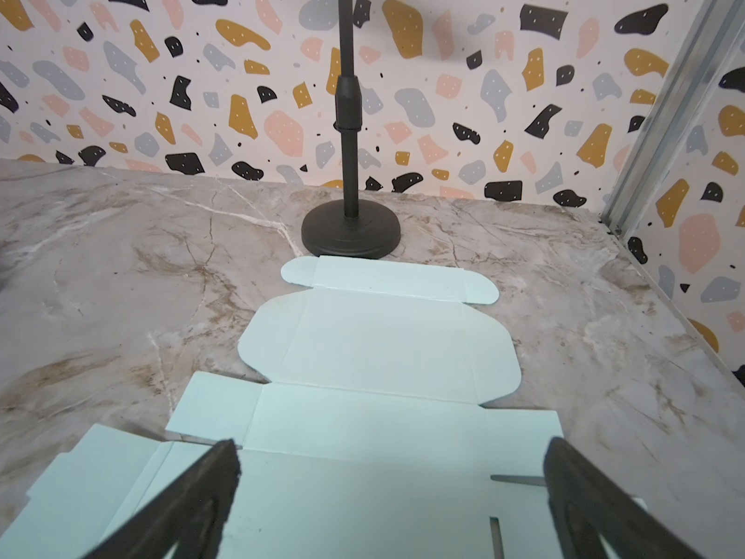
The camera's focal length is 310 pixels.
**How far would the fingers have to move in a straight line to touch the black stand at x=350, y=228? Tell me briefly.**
Something like 271mm.

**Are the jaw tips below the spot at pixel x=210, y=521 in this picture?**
No.

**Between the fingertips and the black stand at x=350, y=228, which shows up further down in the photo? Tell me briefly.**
The fingertips are further down in the photo.

